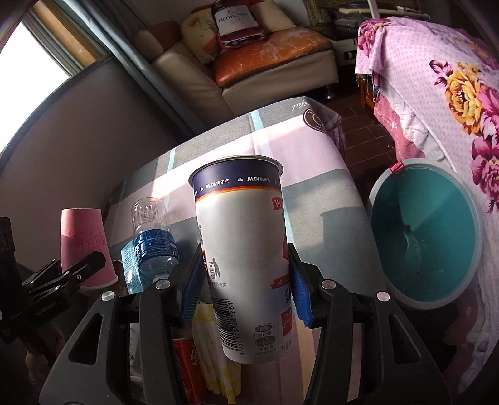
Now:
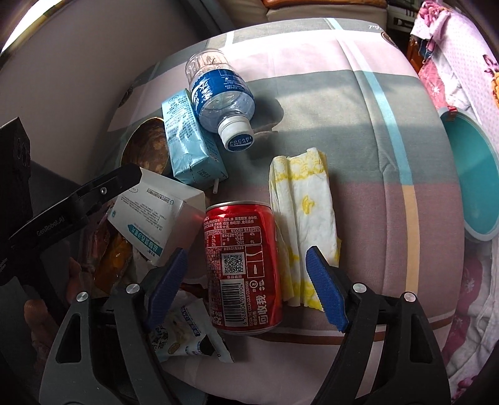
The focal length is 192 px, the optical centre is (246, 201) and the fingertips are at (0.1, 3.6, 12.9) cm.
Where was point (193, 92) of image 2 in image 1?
[135, 249]
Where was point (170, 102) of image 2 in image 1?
[125, 252]
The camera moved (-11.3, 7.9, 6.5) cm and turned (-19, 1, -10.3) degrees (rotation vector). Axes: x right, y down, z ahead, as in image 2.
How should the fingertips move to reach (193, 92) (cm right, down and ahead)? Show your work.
Match in image 1: (135, 249)
Lens distortion: too large to triangulate
Depth ≈ 17.7 cm
Right of the camera ≈ -5.7 cm
Down from the camera ≈ -11.6 cm
From the fingertips = (right, down, depth) - fingertips = (-5.7, -11.6, 17.7) - (0.1, 3.6, 12.9) = (-5.8, -15.2, 4.8) cm
Would the fingertips close on that exact spot? no
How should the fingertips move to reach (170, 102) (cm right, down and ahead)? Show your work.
Match in image 1: (125, 252)
Lens distortion: too large to triangulate
Depth ≈ 19.7 cm
Right of the camera ≈ -9.2 cm
Down from the camera ≈ -12.0 cm
From the fingertips = (right, down, depth) - fingertips = (-9.2, -12.0, 19.7) - (0.1, 3.6, 12.9) = (-9.3, -15.6, 6.8) cm
Would the fingertips close on that exact spot? no
